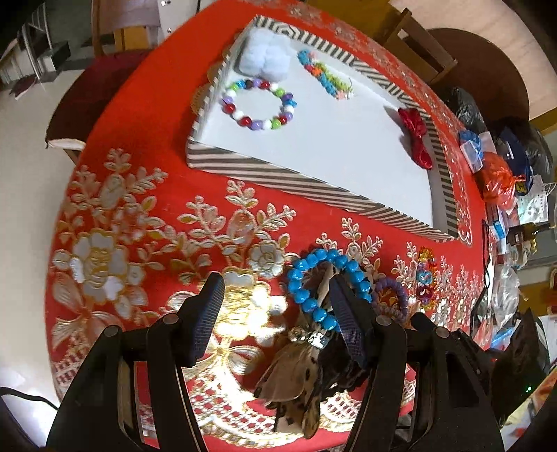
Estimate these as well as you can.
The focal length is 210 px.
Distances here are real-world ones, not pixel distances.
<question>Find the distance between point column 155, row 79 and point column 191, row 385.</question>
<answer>About 26.4 centimetres.</answer>
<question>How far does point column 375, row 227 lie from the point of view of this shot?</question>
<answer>Close to 20.2 centimetres.</answer>
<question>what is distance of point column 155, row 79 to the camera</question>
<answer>The camera is 14.6 centimetres from point column 155, row 79.</answer>
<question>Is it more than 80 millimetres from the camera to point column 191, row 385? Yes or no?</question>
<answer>yes</answer>
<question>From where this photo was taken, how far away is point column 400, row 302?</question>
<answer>Estimated at 19.7 centimetres.</answer>
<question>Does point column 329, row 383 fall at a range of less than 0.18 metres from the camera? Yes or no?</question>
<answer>yes</answer>
